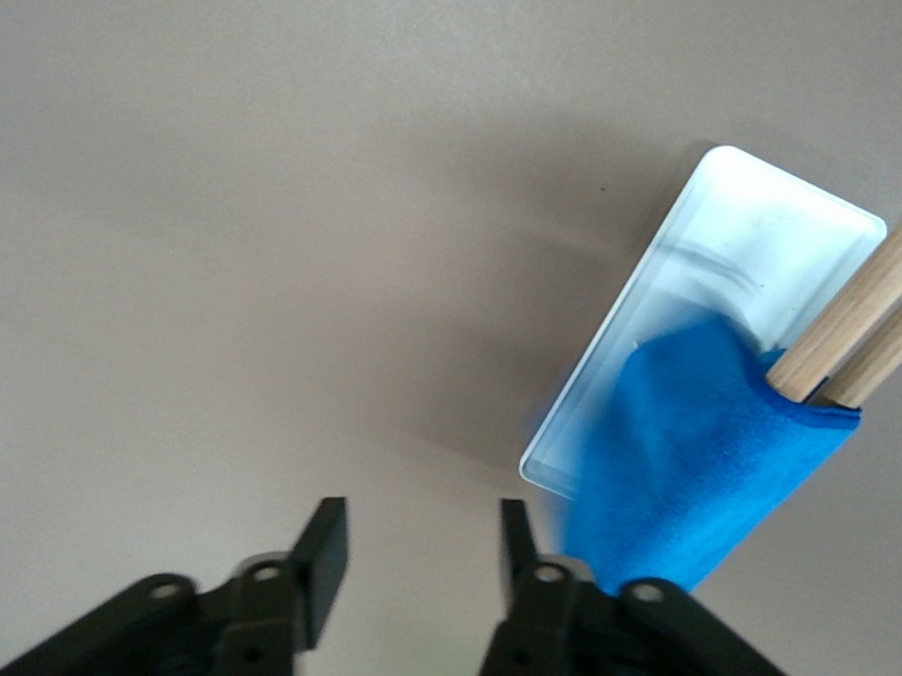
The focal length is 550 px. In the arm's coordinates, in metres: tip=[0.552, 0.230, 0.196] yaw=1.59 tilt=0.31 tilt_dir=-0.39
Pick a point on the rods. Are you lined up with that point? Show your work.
Rods: pixel (844, 330)
Going straight down, the gripper lands at: (477, 328)
Error right in the picture: about 0.142 m
Error up in the picture: about 0.050 m
Picture right, in the arm's axes = (cos(yaw), sin(yaw)) = (cos(1.59), sin(1.59)) = (-0.019, 1.000)
Picture up, in the arm's axes = (-sin(yaw), cos(yaw)) = (-1.000, -0.019)
Move = error right * picture right + error up * picture up = 0.142 * (-0.019, 1.000) + 0.050 * (-1.000, -0.019) = (-0.053, 0.141) m
Goal = tip + move = (0.552, 0.230) + (-0.053, 0.141) = (0.499, 0.371) m
Distance to move = sqrt((-0.053)^2 + 0.141^2) = 0.151 m
Lined up (within 0.02 m)? 0.151 >= 0.02, so no
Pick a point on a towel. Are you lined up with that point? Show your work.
Towel: pixel (699, 473)
Going straight down, the gripper lands at: (477, 328)
Error right in the picture: about 0.102 m
Error up in the picture: about -0.014 m
Picture right, in the arm's axes = (cos(yaw), sin(yaw)) = (cos(1.59), sin(1.59)) = (-0.019, 1.000)
Picture up, in the arm's axes = (-sin(yaw), cos(yaw)) = (-1.000, -0.019)
Move = error right * picture right + error up * picture up = 0.102 * (-0.019, 1.000) + (-0.014) * (-1.000, -0.019) = (0.012, 0.102) m
Goal = tip + move = (0.552, 0.230) + (0.012, 0.102) = (0.564, 0.332) m
Distance to move = sqrt(0.012^2 + 0.102^2) = 0.103 m
Lined up (within 0.02 m)? 0.103 >= 0.02, so no
